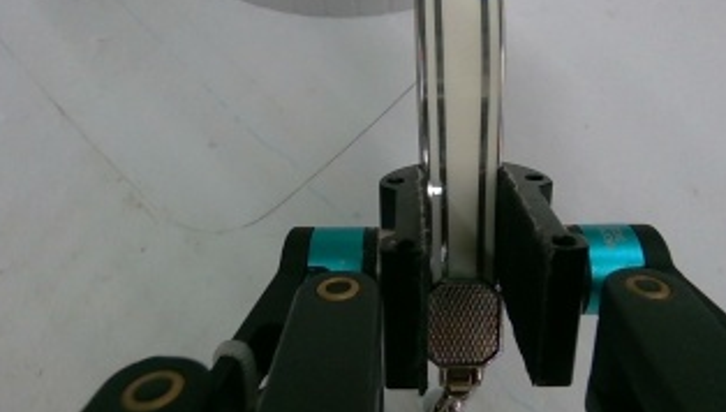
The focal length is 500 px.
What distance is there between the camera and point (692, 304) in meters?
0.061

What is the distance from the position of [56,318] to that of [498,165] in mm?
133

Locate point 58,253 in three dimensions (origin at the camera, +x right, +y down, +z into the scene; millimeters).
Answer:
(-88, 14, 154)

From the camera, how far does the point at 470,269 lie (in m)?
0.088

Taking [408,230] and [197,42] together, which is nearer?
[408,230]

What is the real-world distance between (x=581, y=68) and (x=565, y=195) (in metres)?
0.042

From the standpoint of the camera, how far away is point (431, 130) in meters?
0.088

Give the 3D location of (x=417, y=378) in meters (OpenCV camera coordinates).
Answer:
(0.009, 0.027, 0.080)

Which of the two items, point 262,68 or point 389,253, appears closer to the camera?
point 389,253

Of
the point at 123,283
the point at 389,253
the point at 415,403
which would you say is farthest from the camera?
the point at 123,283

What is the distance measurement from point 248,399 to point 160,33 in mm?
138

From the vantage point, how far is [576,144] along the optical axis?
147 millimetres

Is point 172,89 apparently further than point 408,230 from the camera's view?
Yes

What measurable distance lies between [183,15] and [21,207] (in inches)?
2.99

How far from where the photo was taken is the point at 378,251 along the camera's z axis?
3.15 inches

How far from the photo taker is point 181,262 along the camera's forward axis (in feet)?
0.494

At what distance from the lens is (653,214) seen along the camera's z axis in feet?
0.463

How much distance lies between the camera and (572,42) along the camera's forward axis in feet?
0.504

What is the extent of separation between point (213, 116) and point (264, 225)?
0.038 metres

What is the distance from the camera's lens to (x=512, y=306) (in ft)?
0.280

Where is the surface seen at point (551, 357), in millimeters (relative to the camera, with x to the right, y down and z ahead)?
(30, 24, 78)

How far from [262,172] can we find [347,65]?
1.68 inches

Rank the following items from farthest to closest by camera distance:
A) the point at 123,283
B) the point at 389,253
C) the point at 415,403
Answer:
the point at 123,283 → the point at 415,403 → the point at 389,253
